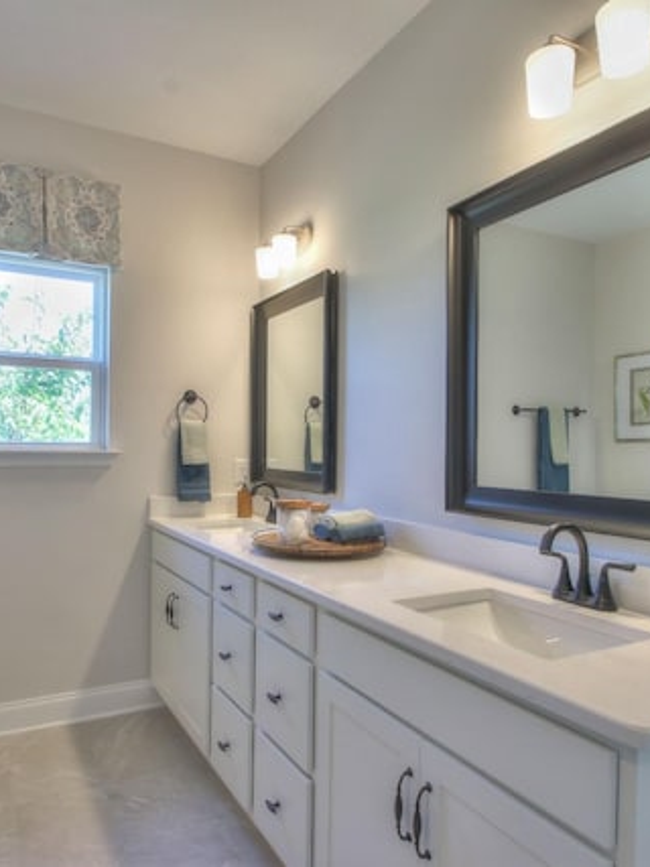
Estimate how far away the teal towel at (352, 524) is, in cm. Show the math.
Endpoints: (310, 528), (383, 525)
Actual span ≈ 22.5 cm
Span in pixels = √((383 − 310)² + (528 − 525)²) = 73 px
Focal length ≈ 630 px
Depth = focal length × actual span ÷ span in pixels = 630 × 22.5 ÷ 73 = 194.2 cm
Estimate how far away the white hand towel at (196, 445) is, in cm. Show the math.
Endpoints: (193, 420), (195, 465)
Actual span ≈ 20.7 cm
Span in pixels = √((195 − 193)² + (465 − 420)²) = 45 px
Depth = focal length × actual span ÷ span in pixels = 630 × 20.7 ÷ 45 = 289.8 cm
